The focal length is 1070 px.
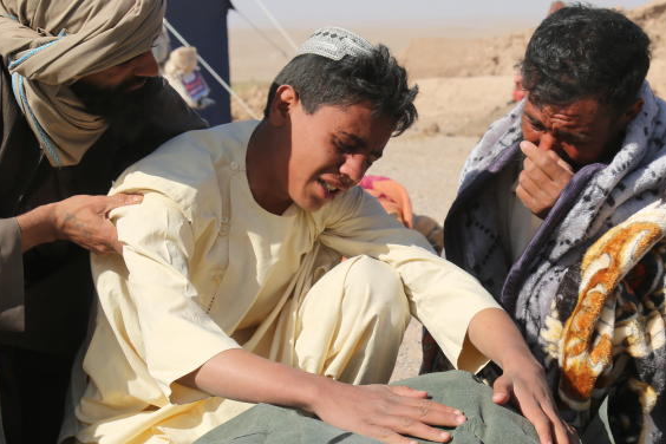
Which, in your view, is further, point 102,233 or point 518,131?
point 518,131

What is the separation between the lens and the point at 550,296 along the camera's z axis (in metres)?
2.90

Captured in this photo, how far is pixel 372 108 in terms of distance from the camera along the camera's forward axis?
2530mm

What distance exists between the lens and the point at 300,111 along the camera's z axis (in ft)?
8.52

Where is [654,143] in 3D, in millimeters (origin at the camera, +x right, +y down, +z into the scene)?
(878, -215, 2944)

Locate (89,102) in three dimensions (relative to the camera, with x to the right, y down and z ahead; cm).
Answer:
(-61, -30, 263)

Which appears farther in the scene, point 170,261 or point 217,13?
point 217,13

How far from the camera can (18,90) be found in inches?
99.3

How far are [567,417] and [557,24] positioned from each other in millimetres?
1029

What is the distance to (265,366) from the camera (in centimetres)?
224

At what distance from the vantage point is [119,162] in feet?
9.72

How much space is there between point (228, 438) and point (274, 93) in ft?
3.02

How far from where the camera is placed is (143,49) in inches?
103

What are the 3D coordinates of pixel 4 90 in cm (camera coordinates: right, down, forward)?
(-80, -32, 257)

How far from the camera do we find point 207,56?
42.1ft

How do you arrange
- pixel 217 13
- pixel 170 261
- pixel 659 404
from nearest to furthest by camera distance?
pixel 170 261 < pixel 659 404 < pixel 217 13

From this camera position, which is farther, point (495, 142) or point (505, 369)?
point (495, 142)

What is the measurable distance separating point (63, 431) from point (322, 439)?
3.25 ft

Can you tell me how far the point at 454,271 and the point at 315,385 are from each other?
0.69m

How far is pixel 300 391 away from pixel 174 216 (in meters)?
0.53

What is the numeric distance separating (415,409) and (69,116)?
1.10m

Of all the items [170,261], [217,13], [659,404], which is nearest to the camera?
[170,261]

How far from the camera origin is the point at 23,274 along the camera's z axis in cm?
249
